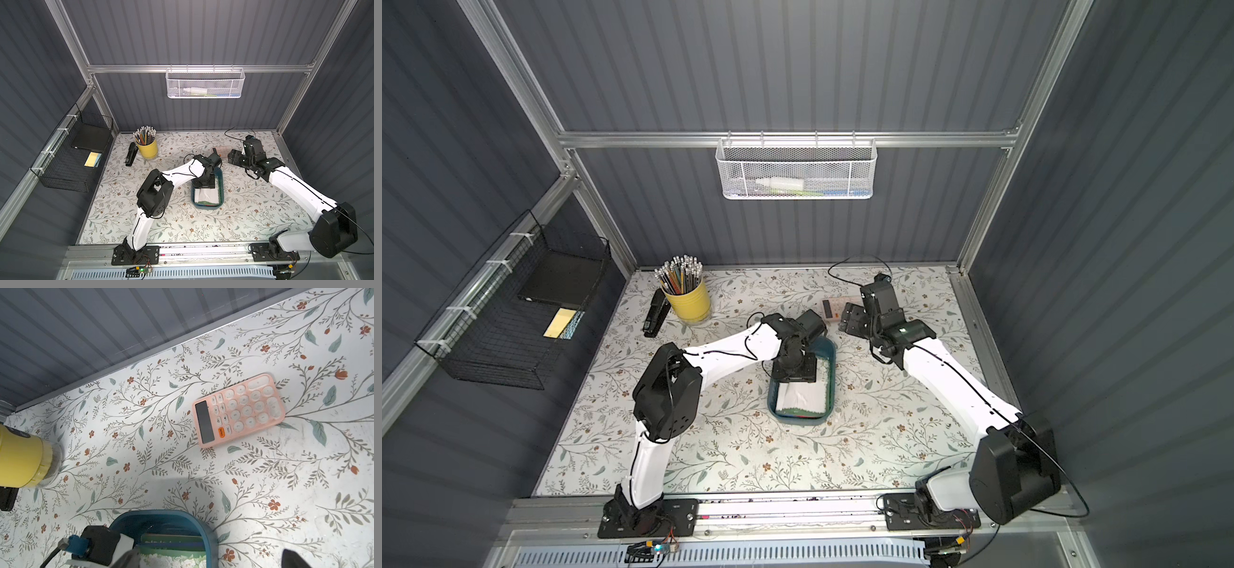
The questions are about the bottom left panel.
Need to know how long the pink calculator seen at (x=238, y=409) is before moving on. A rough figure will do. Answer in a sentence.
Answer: It measures roughly 142 mm.
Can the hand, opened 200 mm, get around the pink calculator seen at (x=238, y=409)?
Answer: yes
